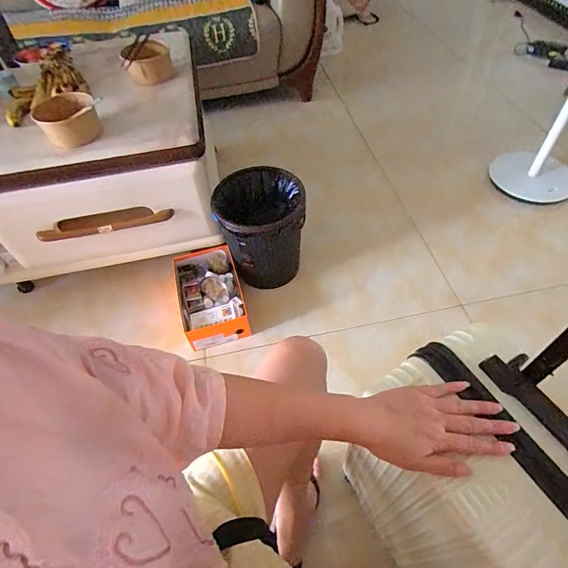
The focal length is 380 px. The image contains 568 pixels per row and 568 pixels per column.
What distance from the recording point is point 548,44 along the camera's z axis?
1.847m

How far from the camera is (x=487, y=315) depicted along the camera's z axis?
3.550 ft

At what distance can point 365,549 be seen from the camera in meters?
0.795

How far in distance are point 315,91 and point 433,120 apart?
23.63 inches

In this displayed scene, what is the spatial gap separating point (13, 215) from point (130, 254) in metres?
0.298

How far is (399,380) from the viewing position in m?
0.506

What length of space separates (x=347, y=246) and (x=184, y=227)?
574 mm

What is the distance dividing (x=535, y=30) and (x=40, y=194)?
2.372 m

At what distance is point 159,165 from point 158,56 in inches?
13.19

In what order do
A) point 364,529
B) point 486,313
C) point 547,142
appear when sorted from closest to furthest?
point 364,529
point 486,313
point 547,142

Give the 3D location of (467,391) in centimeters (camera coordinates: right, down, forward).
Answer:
(22.5, 13.1, 46.7)

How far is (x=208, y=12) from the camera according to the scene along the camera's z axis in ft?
4.986

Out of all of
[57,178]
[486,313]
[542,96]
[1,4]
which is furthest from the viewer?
[542,96]

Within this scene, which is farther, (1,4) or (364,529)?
(1,4)

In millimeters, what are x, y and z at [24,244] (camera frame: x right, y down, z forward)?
(-676, -104, 1012)

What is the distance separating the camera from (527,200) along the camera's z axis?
4.440ft

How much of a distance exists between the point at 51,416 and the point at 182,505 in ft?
0.432

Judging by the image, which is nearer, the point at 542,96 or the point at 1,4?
the point at 1,4

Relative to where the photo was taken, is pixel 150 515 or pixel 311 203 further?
pixel 311 203

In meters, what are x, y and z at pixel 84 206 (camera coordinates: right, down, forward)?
(-0.505, -0.198, 0.978)

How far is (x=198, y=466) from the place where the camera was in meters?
0.564

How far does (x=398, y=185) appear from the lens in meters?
1.618

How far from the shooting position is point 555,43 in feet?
6.036
